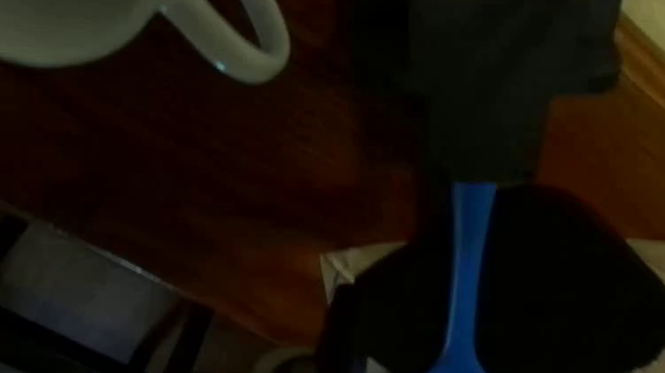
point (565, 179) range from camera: 11.7 inches
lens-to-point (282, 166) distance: 12.5 inches
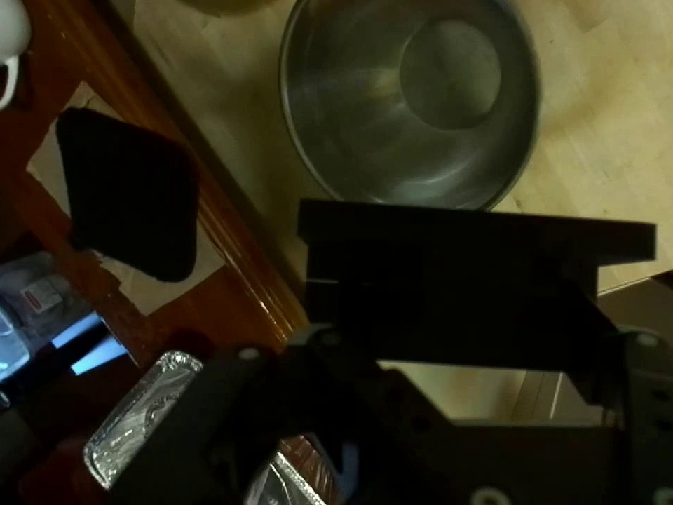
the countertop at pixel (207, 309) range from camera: 21.2 inches
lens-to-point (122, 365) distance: 103.5 inches
